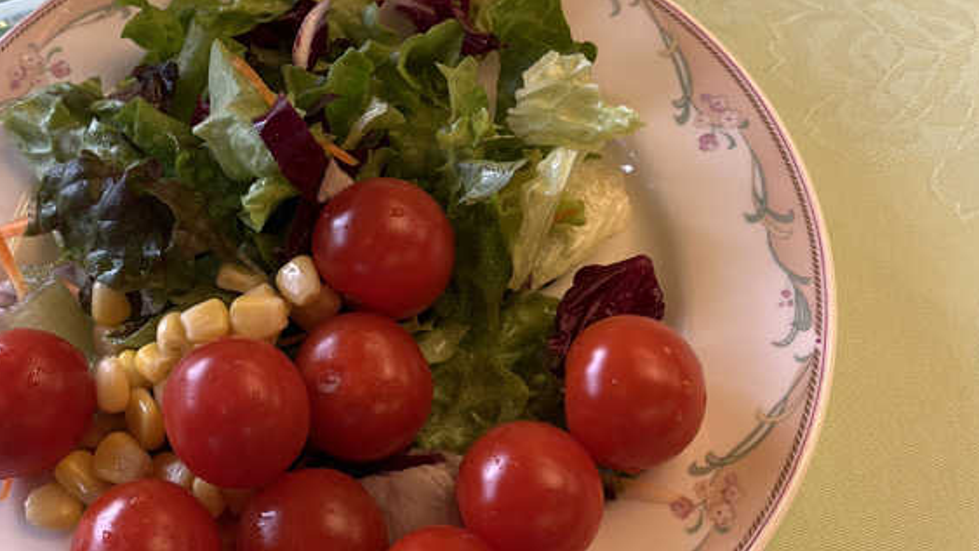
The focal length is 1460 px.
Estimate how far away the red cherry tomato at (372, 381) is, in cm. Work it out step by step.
Edge pixels: (360, 313), (361, 467)
Physical size ≈ 3.2 cm
Size in pixels = √((361 - 360)² + (467 - 313)²) = 154 px
Distance from the camera = focal length × physical size / size in pixels = 1460 × 3.2 / 154 = 30.3 cm
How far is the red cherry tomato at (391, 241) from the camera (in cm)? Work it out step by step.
Edge pixels: (391, 178), (392, 321)
Physical size ≈ 3.0 cm
Size in pixels = √((392 - 391)² + (321 - 178)²) = 143 px
Distance from the camera = focal length × physical size / size in pixels = 1460 × 3.0 / 143 = 30.6 cm
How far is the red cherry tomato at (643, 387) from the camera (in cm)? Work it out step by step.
Edge pixels: (634, 316), (634, 477)
Physical size ≈ 3.2 cm
Size in pixels = 477 - 316 = 161 px
Distance from the camera = focal length × physical size / size in pixels = 1460 × 3.2 / 161 = 29.0 cm
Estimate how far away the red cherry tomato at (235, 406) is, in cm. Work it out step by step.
Edge pixels: (236, 338), (236, 494)
Physical size ≈ 3.1 cm
Size in pixels = 494 - 338 = 156 px
Distance from the camera = focal length × physical size / size in pixels = 1460 × 3.1 / 156 = 29.0 cm
